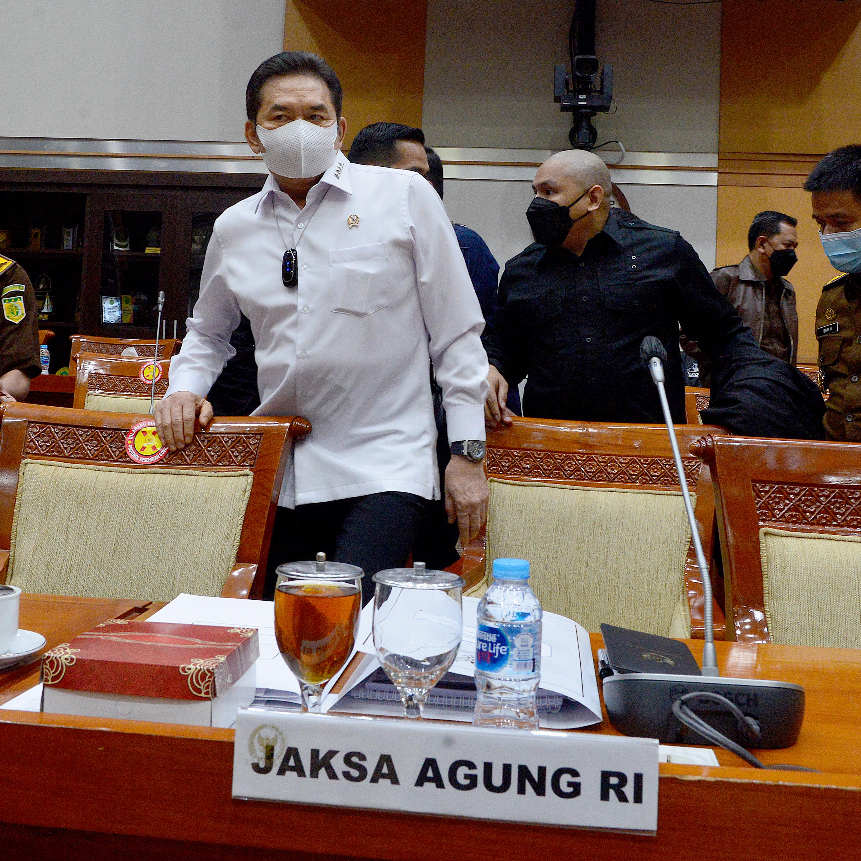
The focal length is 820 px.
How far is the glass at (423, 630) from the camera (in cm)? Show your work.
Opposite edges: (419, 562), (416, 718)
Physical span across the line of sight: about 13.6 cm
Apparent span = sqrt((419 - 416)^2 + (718 - 562)^2) = 156 px
Depth = focal length * physical span / apparent span = 820 * 13.6 / 156 = 71.5 cm
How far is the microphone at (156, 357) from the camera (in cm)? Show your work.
Opposite edges: (162, 290), (153, 415)
Physical span across the line of sight: about 39.6 cm
Apparent span = sqrt((162 - 153)^2 + (415 - 290)^2) = 125 px
Depth = focal length * physical span / apparent span = 820 * 39.6 / 125 = 259.8 cm
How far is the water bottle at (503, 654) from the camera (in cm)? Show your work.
Opposite edges: (512, 558), (504, 727)
Physical span across the line of sight: about 15.6 cm
Apparent span = sqrt((512 - 504)^2 + (727 - 558)^2) = 169 px
Depth = focal length * physical span / apparent span = 820 * 15.6 / 169 = 75.7 cm
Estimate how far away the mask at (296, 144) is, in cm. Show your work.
Opposite edges: (256, 133), (338, 133)
Physical span across the line of sight: about 14.8 cm
Apparent span = 338 - 256 = 82 px
Depth = focal length * physical span / apparent span = 820 * 14.8 / 82 = 148.0 cm
